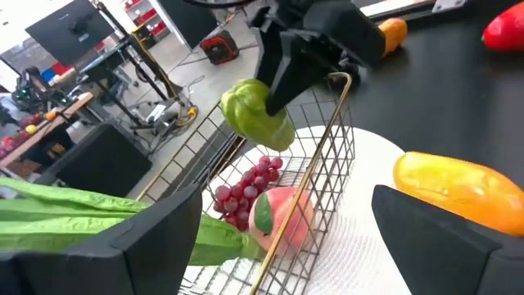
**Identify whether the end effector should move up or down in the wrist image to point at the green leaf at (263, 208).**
down

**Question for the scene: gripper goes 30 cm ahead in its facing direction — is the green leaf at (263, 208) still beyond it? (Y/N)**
N

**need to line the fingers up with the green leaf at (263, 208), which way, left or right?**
left

